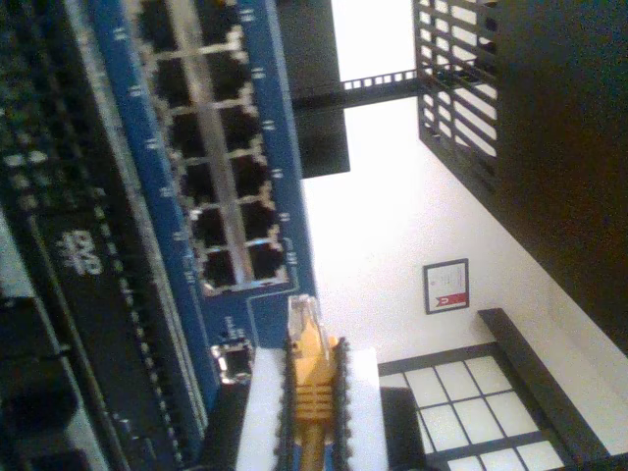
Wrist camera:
What distance separates the spot at [518, 274] from the camera? No need to be exact. Use a full sentence.

In camera coordinates, the spot at [518, 274] has a depth of 596 centimetres.

Tell me how much more distant the spot at [367, 198] is than the spot at [492, 92]. No need to be exact. Use a full sentence.

The depth gap between the spot at [492, 92] and the farther spot at [367, 198] is 451 centimetres.

Looking at this photo, is the spot at [197, 265] farther from the camera than the spot at [4, 135]? Reply YES or NO.

YES

What's the distance from my viewpoint to the spot at [113, 191]? No need to be exact. Use a full sentence.

Looking through the camera, the spot at [113, 191] is about 15 centimetres away.

Can you measure the spot at [367, 198] to the spot at [4, 135]? No need to be exact. Reply in plain English.

Straight-line distance, the spot at [367, 198] to the spot at [4, 135]: 484 centimetres.

what depth is the spot at [424, 416] at
No need to be exact. Use a full sentence.

From where the picture was taken, the spot at [424, 416] is about 464 centimetres away.

